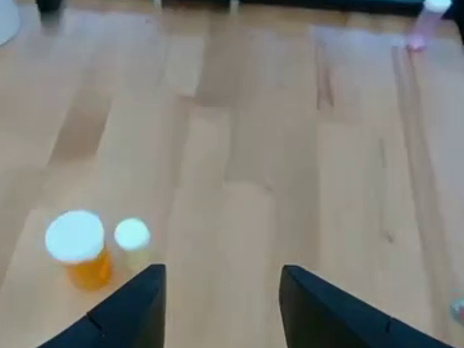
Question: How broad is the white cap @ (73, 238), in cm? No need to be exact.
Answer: That'd be about 4 centimetres.

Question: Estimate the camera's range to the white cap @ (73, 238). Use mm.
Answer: Close to 316 millimetres.

